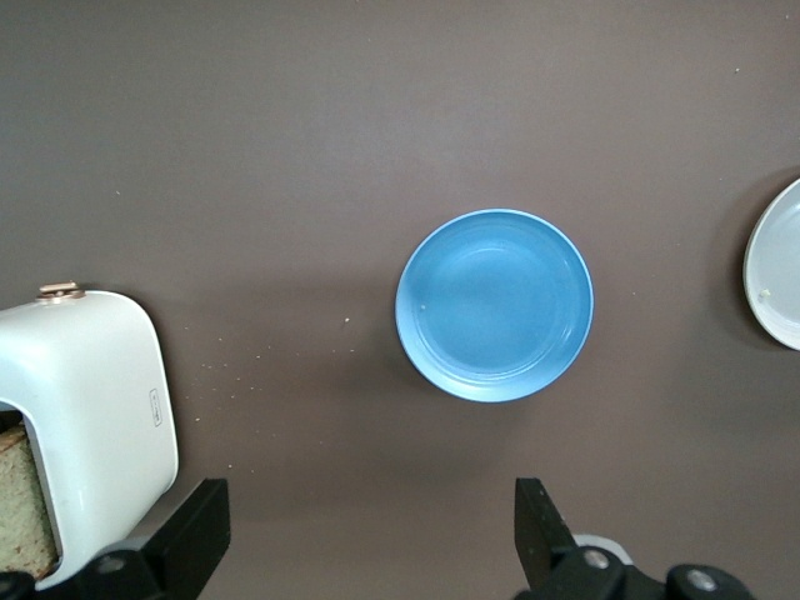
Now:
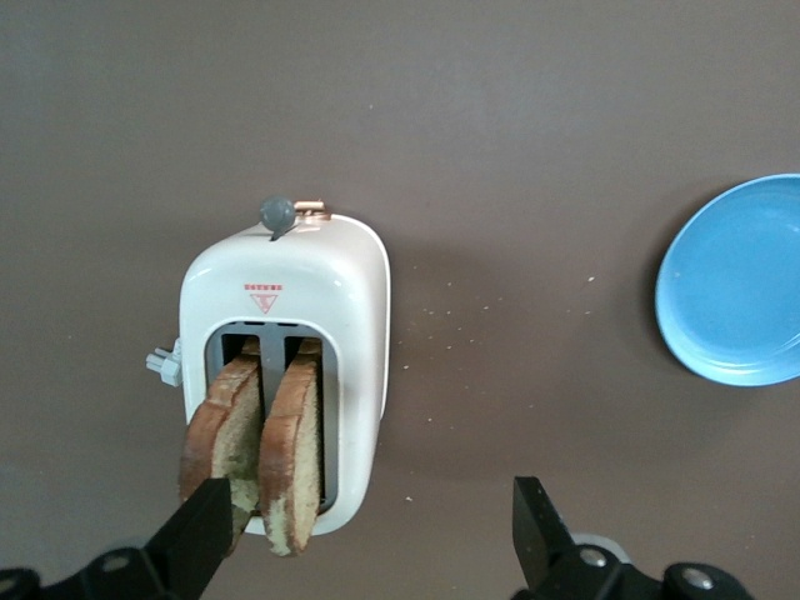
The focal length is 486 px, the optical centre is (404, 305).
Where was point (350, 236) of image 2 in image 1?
[83, 312]
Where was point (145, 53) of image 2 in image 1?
out of view
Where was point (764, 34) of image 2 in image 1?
[445, 95]
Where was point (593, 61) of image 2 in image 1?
[304, 132]
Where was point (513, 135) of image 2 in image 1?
[248, 202]
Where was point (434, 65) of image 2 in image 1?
[166, 151]
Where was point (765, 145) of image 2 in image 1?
[473, 185]
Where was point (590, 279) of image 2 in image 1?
[347, 319]
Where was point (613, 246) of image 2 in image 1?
[360, 288]
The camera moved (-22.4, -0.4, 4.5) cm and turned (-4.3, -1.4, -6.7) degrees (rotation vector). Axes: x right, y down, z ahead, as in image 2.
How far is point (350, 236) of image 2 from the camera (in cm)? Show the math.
In image 1: (83, 312)
Lens distortion: small
Without the rotation = (83, 312) rotated by (4.3, 1.4, 6.7) degrees = (102, 239)
Parallax in x = 102 − 350 = -248 px
Pixels from centre = 102 − 404 = -302 px
Depth = (focal length × move right − pixels from centre × move ahead) / parallax = (486 × (-22.4) − (-302) × 4.5) / (-248) = (-10886.4 − (-1359)) / (-248) = -9527.4 / (-248) = 38.4 cm
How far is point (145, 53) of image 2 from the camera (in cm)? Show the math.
In image 1: out of view, so can't triangulate
Estimated depth ≈ 41.2 cm
